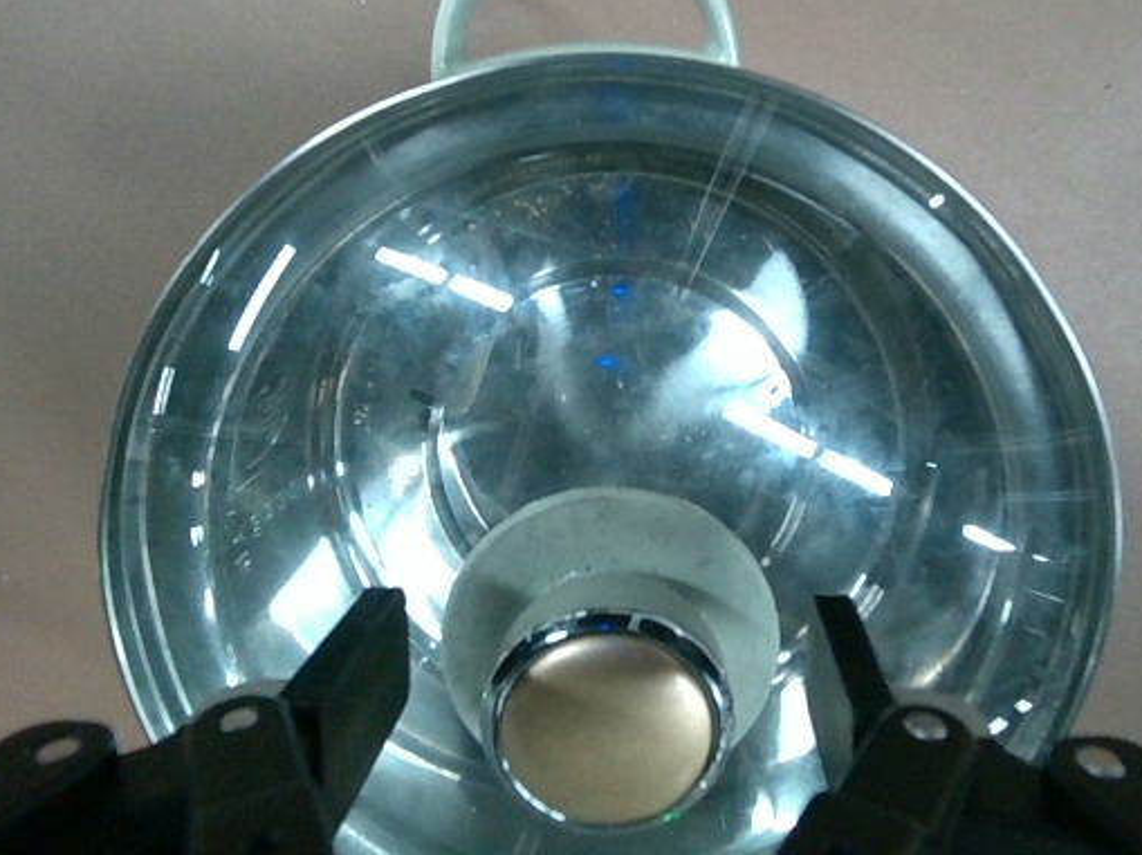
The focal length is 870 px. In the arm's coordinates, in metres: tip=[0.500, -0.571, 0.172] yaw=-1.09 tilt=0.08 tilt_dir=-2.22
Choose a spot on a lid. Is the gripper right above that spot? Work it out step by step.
Lid: pixel (593, 270)
Going straight down, the gripper lands at: (607, 654)
Gap right in the picture ≈ -0.003 m
Gap up in the picture ≈ 0.067 m
Picture right, in the arm's axes = (cos(yaw), sin(yaw)) = (cos(-1.09), sin(-1.09)) = (0.462, -0.887)
Picture up, in the arm's axes = (-sin(yaw), cos(yaw)) = (0.887, 0.462)
Move = gap right × picture right + gap up × picture up = -0.003 × (0.462, -0.887) + 0.067 × (0.887, 0.462) = (0.058, 0.034) m
New position = tip + move = (0.500, -0.571) + (0.058, 0.034) = (0.558, -0.537) m
Length of the move = √(0.058² + 0.034²) = 0.067 m
Lined up (within 0.02 m)? 0.067 ≥ 0.02, so no
